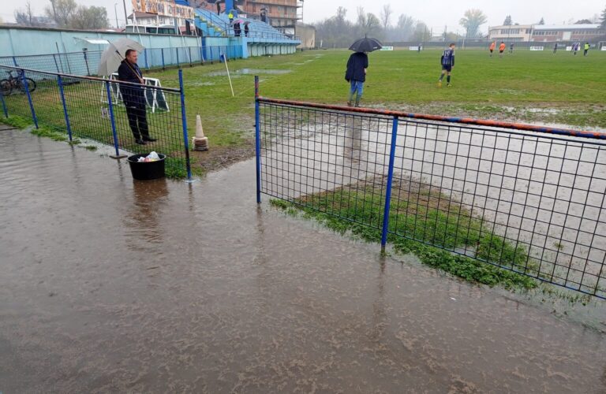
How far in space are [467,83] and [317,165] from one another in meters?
15.1

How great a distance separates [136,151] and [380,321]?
6.21 m

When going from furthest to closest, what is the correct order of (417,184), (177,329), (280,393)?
(417,184), (177,329), (280,393)

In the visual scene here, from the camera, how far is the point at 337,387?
8.63 feet

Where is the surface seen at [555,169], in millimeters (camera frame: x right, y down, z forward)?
(4222, -469, 6980)

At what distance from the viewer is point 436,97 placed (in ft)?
48.9

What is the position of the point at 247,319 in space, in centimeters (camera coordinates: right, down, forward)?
(-44, 96, 326)

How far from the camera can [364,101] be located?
550 inches

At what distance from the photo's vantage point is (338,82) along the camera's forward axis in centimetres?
1997

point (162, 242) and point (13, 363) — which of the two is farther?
point (162, 242)

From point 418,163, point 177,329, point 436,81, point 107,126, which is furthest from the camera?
point 436,81

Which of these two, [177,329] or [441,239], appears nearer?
[177,329]

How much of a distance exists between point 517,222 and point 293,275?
2890 millimetres

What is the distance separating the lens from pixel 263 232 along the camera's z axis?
471cm

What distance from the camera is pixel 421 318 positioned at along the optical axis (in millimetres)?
3275

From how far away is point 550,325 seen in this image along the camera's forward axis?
316 centimetres

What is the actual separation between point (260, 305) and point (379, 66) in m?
30.7

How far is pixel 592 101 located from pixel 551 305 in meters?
13.7

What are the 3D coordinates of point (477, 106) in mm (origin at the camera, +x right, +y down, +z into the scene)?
(5458, -2821, 13016)

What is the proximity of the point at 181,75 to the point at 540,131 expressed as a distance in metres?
4.59

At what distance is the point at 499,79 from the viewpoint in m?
21.3

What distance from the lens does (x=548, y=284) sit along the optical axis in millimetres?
3713

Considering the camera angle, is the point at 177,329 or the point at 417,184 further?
the point at 417,184
